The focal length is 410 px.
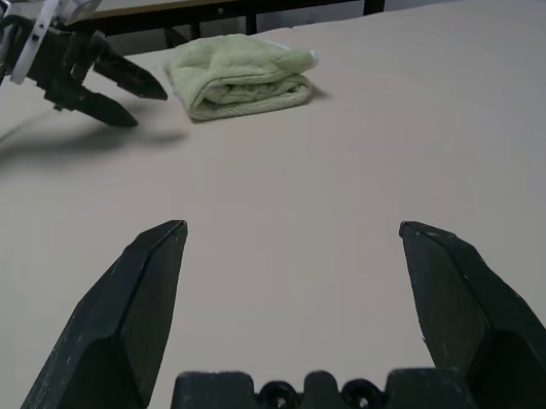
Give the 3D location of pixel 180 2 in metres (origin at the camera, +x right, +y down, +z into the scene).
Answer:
(-0.264, -0.575, 1.128)

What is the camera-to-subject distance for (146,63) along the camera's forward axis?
661 millimetres

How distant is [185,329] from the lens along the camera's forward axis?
0.258 meters

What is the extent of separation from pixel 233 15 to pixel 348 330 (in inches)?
47.69

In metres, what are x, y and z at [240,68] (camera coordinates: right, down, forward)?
(-0.042, -0.170, 0.502)

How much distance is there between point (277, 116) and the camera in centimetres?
50.6

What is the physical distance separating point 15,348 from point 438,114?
508 mm

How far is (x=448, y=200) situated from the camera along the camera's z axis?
0.379m

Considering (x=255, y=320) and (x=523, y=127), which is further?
(x=523, y=127)

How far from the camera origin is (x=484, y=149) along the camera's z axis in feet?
1.499

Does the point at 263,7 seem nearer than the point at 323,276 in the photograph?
No

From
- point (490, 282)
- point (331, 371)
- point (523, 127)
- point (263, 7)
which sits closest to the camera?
point (490, 282)

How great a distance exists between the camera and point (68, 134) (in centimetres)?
46.2

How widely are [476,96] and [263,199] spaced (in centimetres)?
38.5

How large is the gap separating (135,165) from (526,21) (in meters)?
0.922

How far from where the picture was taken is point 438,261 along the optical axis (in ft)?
0.334

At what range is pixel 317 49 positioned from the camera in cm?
71.9

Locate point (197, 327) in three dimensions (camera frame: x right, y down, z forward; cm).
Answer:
(-4.9, 8.0, 26.0)

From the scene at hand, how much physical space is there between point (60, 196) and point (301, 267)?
9.31 inches

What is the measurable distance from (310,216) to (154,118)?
10.13 inches

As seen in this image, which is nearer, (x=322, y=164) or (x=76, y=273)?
(x=76, y=273)

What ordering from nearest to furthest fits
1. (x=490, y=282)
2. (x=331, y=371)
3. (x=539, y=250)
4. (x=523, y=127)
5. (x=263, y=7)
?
(x=490, y=282) < (x=331, y=371) < (x=539, y=250) < (x=523, y=127) < (x=263, y=7)

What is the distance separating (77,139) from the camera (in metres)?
0.453
